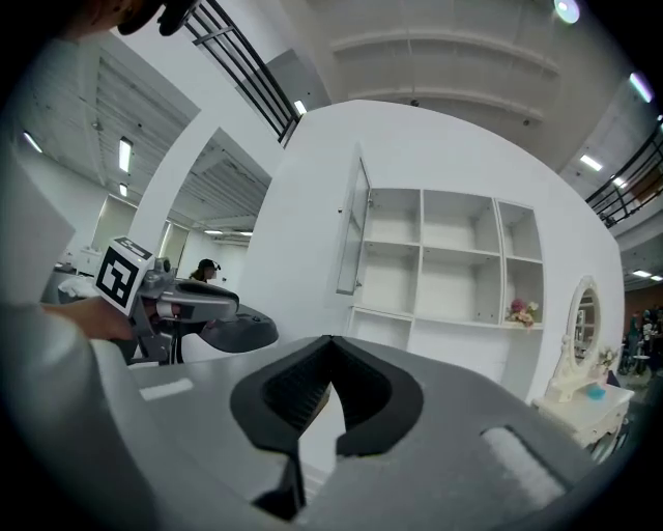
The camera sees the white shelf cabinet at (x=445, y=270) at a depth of 77.5 centimetres.
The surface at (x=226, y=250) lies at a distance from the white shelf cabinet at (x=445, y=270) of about 609.1 centimetres.
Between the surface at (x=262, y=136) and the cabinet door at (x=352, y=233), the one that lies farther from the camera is the surface at (x=262, y=136).
